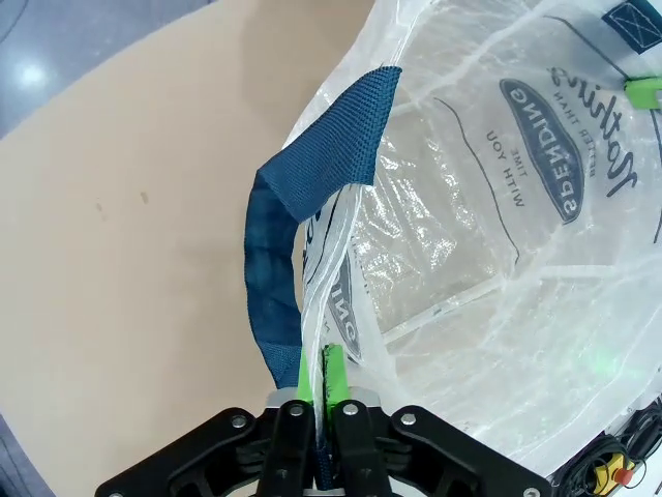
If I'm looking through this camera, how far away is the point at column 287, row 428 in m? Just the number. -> 0.089
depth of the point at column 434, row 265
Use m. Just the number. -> 0.391
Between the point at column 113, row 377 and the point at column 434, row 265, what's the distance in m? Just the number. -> 0.385
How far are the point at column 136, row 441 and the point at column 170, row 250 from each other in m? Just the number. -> 0.238
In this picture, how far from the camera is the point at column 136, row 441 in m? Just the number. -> 0.368
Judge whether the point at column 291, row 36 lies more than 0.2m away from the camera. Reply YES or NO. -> YES
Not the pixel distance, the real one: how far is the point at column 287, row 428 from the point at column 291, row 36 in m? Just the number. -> 0.416
